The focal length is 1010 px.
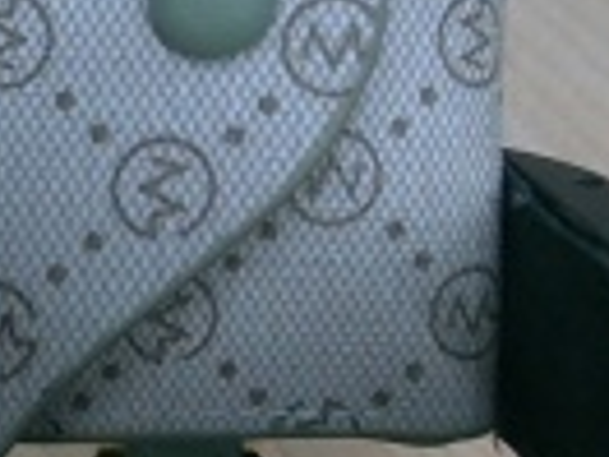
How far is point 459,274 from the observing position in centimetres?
9.1

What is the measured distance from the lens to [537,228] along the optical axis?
3.55 inches

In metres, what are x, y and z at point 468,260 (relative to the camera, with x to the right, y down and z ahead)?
(0.014, 0.003, 0.092)

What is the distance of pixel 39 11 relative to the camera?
0.252ft

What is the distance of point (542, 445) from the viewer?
9.2 centimetres

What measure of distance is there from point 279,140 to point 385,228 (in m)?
0.01

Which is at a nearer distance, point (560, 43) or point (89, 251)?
point (89, 251)

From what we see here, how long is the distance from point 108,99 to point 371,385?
0.111ft

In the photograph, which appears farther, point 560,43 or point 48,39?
point 560,43

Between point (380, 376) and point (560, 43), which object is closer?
point (380, 376)

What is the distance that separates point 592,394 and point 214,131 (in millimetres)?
36

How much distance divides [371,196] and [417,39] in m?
0.01

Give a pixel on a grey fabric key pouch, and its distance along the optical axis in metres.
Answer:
(182,16), 0.078 metres

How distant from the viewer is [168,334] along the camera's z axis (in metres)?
0.09

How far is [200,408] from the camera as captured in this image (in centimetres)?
8.7

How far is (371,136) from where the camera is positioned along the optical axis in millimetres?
86

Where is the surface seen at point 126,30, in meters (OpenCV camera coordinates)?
(-0.014, -0.016, 0.078)

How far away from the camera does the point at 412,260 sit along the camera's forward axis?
0.293 ft
